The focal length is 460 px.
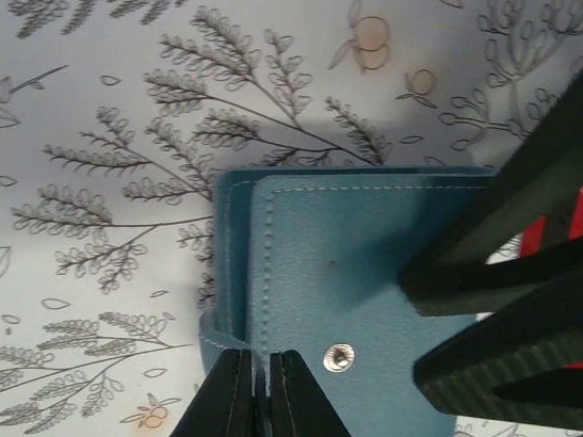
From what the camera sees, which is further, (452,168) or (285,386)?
(452,168)

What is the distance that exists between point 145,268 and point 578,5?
14.2 centimetres

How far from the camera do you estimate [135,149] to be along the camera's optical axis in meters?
0.117

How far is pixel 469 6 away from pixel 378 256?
0.071 metres

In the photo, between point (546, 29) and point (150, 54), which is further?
point (546, 29)

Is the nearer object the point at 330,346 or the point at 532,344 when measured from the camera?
the point at 532,344

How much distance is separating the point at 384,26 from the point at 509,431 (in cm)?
15.8

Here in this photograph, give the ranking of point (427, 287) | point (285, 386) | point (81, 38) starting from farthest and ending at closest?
point (427, 287) → point (81, 38) → point (285, 386)

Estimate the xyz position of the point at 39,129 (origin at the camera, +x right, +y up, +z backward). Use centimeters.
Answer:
(-6.3, 2.2, -11.0)

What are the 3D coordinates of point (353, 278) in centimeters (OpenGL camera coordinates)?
(1.6, -1.6, -12.4)

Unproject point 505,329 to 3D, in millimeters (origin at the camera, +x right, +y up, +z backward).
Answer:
(41, -21, -92)

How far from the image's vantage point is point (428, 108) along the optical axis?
0.436ft

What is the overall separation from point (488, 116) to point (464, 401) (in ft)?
0.260

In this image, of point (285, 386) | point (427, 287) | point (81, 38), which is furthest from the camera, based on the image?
point (427, 287)

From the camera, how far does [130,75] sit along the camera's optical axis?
11.1 cm

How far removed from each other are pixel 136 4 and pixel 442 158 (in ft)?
0.308

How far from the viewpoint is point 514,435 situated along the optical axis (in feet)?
0.611

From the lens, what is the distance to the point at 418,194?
12.2 cm

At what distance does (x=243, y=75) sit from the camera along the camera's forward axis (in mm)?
118

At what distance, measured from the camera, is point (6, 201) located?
4.48 inches

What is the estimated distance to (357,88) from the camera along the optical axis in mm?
126

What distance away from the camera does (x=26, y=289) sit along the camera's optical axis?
0.123m

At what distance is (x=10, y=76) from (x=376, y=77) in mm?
93
